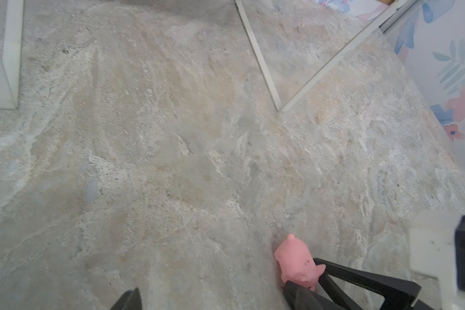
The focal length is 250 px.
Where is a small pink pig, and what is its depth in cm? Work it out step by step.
Pixel: (294, 256)
Endpoints: (285, 281), (309, 252)
Span in pixels = √((309 − 285)² + (281 − 252)²) = 38 px
Real span ≈ 3.3 cm
Depth = focal length × real span ÷ span in pixels = 250 × 3.3 ÷ 38 = 21.7 cm
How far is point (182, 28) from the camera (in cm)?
32.4
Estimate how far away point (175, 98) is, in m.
0.27
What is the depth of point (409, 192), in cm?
38.1
